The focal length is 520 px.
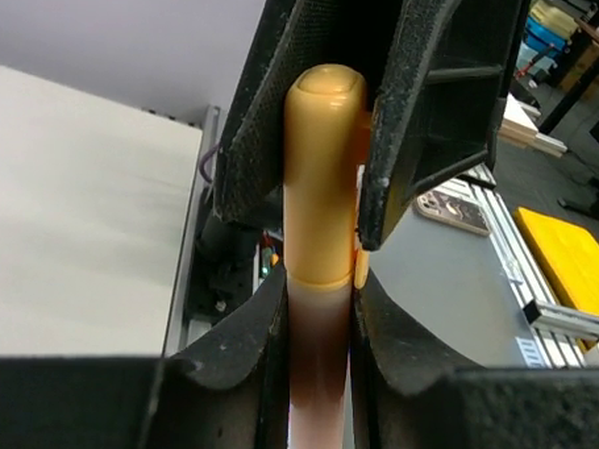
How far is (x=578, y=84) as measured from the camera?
3.829m

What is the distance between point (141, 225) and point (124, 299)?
0.102 metres

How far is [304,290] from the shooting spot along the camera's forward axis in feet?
0.346

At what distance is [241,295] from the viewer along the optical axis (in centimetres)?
55.6

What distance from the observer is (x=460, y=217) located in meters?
0.858

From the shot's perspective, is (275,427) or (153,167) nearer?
(275,427)

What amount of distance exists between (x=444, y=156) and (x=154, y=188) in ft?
1.792

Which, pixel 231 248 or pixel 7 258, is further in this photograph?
pixel 231 248

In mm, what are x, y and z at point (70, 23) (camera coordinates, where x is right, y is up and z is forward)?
(-315, 278, 712)

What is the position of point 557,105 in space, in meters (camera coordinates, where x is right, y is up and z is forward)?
(2.058, 0.944, 3.971)

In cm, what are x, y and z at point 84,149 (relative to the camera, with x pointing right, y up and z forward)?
(-25.9, 9.1, 63.1)

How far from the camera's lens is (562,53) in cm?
407.6

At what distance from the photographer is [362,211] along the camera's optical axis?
8.0 cm

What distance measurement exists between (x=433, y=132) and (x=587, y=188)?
411.2cm

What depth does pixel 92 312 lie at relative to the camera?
48.5 cm

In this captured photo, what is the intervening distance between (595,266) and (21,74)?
1.951 metres

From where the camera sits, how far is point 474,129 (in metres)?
0.134

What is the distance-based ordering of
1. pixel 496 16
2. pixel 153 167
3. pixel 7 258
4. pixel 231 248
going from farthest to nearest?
pixel 153 167 → pixel 231 248 → pixel 7 258 → pixel 496 16

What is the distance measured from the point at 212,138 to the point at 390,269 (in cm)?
31.4

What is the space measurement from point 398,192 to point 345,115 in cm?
1.6

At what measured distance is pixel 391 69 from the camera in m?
0.087

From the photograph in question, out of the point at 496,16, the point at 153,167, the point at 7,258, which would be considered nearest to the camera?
the point at 496,16

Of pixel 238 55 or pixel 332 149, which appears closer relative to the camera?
pixel 332 149
